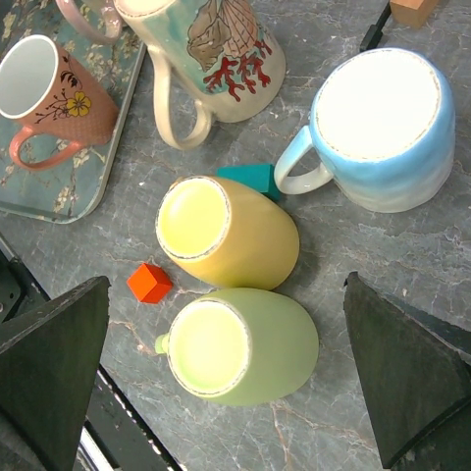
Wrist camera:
Which direction, right or left as seen by the camera, moves the yellow mug near <228, 235> horizontally farther from the blue-grey mug near <378, 131>?
Answer: left
With left and right reversed by mistake, which of the yellow mug near <228, 235> or the blue-grey mug near <378, 131> would be picked as 'the one on the left'?
Answer: the blue-grey mug
